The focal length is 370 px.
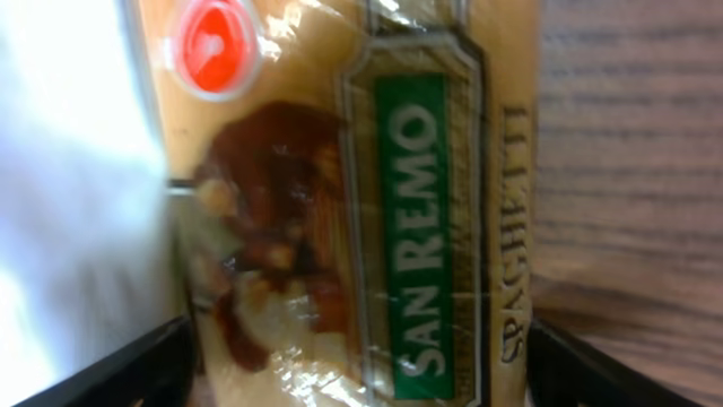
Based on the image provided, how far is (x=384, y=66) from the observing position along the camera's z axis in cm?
6.3

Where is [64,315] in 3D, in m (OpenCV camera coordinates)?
(-0.064, 0.025, 0.079)

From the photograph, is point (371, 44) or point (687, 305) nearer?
point (371, 44)

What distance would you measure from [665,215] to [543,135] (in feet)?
0.118

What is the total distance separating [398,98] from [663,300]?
9.0 cm

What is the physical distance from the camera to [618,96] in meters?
0.086

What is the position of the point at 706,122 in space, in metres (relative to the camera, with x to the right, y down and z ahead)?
(0.080, -0.018, 0.084)

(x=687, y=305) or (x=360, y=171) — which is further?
(x=687, y=305)

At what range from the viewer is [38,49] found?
3.00 inches

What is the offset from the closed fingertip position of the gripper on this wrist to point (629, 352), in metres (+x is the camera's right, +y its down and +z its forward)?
(0.075, 0.006, 0.005)

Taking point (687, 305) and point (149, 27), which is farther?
point (687, 305)

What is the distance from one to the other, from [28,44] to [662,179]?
145mm

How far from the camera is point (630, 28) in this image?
8.2 cm

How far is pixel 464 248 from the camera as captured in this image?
0.071 metres

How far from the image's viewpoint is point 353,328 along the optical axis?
0.075 meters

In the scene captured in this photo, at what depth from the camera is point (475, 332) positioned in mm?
74

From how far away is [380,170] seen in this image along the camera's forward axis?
6.7cm

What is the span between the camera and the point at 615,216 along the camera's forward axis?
9.2 centimetres

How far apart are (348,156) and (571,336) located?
6.2cm

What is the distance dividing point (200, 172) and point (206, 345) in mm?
43

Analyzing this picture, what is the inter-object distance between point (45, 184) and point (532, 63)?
104 millimetres

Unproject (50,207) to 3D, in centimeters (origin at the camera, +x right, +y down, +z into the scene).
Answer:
(-6.6, 0.1, 7.8)

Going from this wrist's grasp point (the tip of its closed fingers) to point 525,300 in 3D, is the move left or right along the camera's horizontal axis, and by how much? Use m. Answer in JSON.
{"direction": "right", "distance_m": 0.037}

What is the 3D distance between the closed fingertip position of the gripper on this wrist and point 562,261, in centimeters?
5.8
